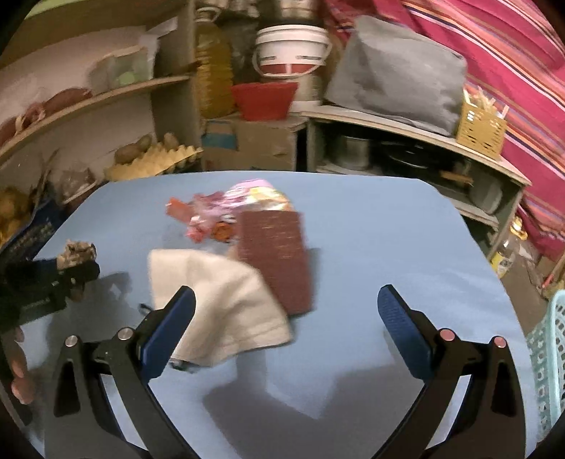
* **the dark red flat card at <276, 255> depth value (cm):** 16.8
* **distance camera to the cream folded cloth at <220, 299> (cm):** 13.4
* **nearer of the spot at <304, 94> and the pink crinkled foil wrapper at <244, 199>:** pink crinkled foil wrapper at <244, 199>
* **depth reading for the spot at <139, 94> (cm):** 61.9
